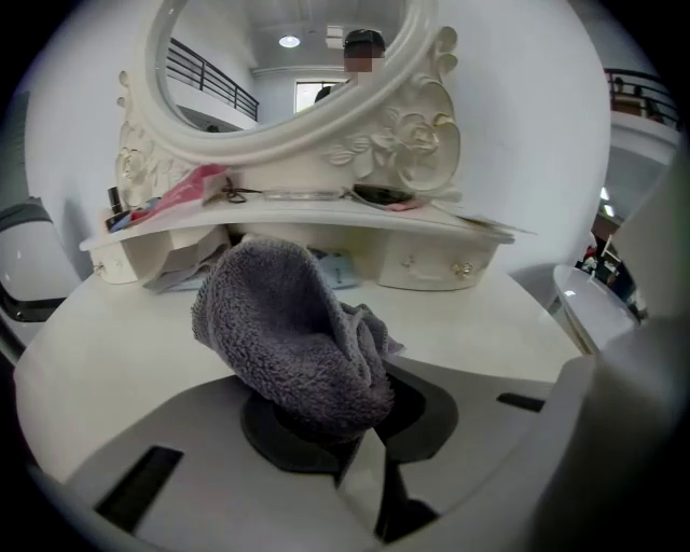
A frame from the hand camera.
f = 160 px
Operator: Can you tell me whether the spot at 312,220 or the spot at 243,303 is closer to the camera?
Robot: spot at 243,303
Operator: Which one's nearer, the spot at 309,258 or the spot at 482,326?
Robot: spot at 309,258
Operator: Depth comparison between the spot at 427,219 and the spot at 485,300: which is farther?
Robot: spot at 485,300
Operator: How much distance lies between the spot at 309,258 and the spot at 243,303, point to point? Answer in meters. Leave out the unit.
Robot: 0.037
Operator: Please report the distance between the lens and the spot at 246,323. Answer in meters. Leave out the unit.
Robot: 0.061
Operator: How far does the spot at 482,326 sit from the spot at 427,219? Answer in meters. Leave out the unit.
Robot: 0.140
